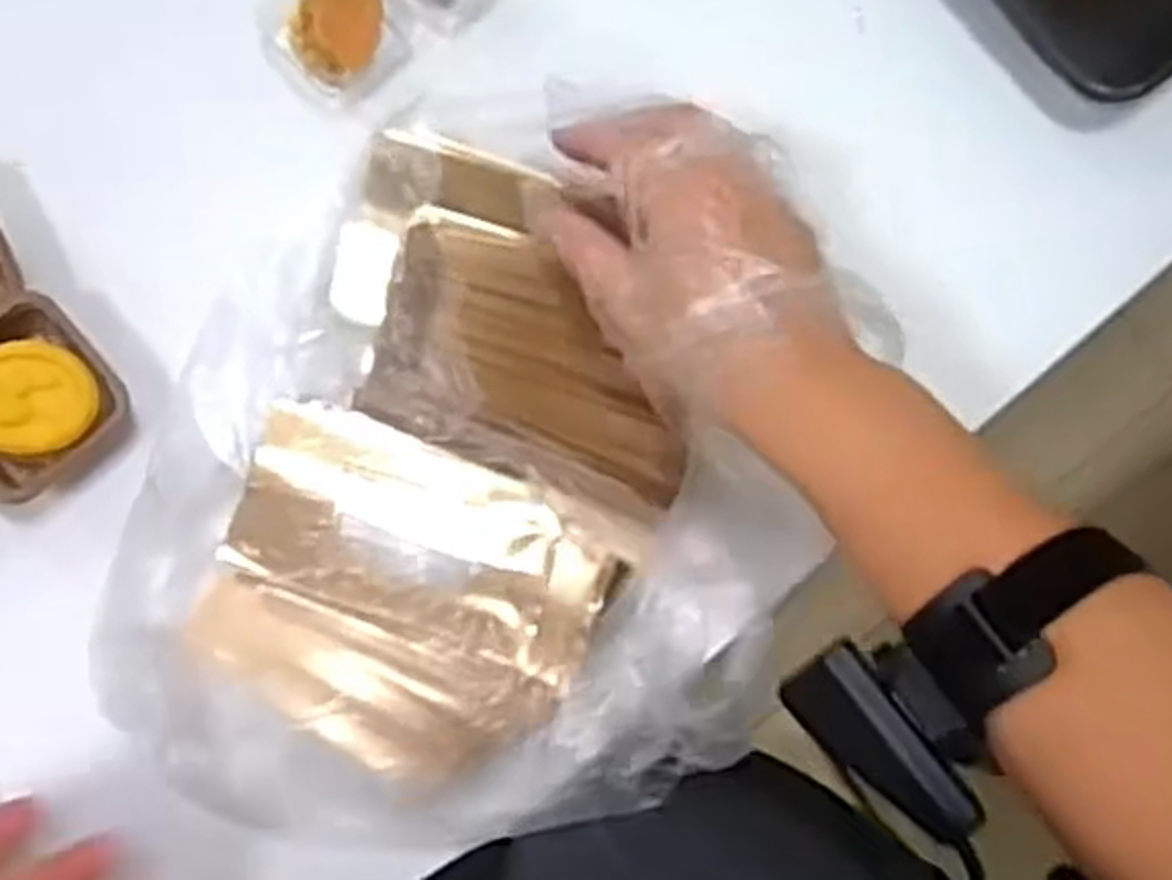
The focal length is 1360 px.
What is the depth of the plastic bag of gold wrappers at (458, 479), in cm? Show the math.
Edge pixels: (463, 111), (463, 847)
True span ≈ 26.7 cm
Apparent span = 847 - 111 = 736 px
Depth = focal length * true span / apparent span = 1360 * 26.7 / 736 = 49.3 cm
